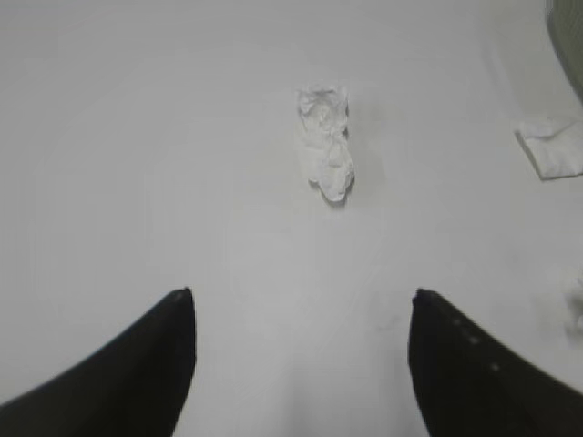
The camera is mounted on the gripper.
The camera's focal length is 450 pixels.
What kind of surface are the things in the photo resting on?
They are resting on a smooth, plain, pale grey or white surface.
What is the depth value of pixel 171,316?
roughly 10.1 cm
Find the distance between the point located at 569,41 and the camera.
roughly 36.8 cm
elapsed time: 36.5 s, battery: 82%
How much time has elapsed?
The elapsed time is 36.5 s.
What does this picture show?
It shows two dark gripper fingers over a pale surface with crumpled white tissue-like pieces on it.
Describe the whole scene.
A camera looks down on a pale, smooth surface with a crumpled white piece of tissue-like material near the top centre. Another white piece lies at the right edge, below part of a grey object in the upper right corner, and something only partly in view sits further down the right edge. Two dark, blurry gripper fingers reach in from the bottom.
